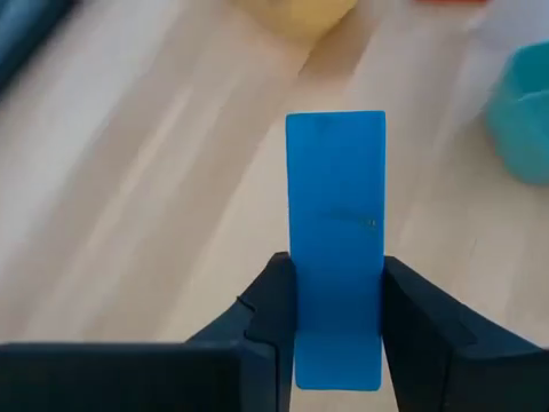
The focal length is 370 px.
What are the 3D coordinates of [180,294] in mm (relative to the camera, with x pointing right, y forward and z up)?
(-83, 334, -79)

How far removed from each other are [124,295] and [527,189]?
384 millimetres

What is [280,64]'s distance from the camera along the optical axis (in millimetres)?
364

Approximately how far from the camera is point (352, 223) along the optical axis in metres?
0.091

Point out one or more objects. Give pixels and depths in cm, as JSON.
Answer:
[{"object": "blue block", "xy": [335, 246], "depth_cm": 9.3}]

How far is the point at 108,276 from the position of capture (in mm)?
348

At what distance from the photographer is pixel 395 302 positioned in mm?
83

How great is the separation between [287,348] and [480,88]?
1.153 feet

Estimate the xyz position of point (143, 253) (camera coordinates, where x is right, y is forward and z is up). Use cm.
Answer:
(-12.0, 35.1, -4.4)

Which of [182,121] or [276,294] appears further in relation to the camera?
[182,121]

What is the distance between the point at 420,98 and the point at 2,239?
0.407 metres

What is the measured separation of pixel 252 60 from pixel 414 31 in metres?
0.165

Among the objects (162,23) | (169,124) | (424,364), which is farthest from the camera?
(162,23)

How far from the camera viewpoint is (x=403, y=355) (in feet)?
0.256

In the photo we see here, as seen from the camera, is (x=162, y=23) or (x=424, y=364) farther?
(x=162, y=23)

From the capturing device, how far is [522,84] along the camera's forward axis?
319 millimetres

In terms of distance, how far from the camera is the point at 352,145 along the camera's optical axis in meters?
0.088

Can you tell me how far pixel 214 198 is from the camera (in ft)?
1.179
